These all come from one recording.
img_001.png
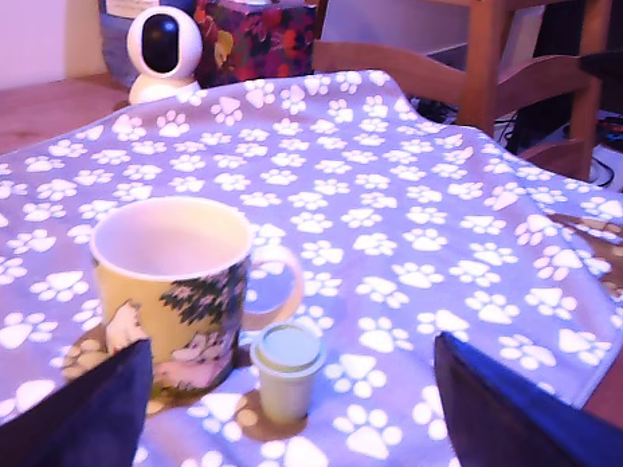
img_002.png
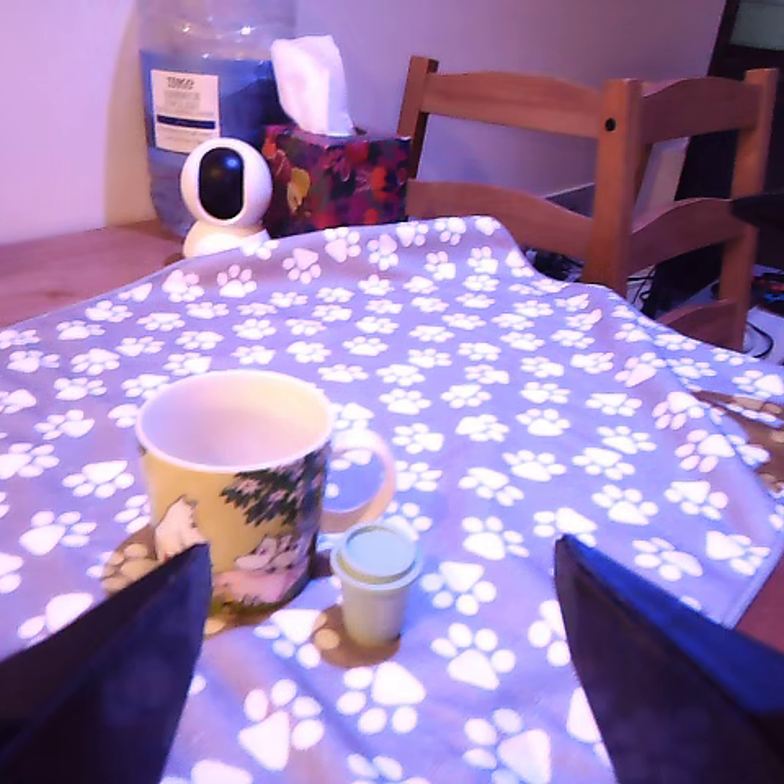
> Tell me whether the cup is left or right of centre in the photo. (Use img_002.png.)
left
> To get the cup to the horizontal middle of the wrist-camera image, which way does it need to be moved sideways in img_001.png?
right
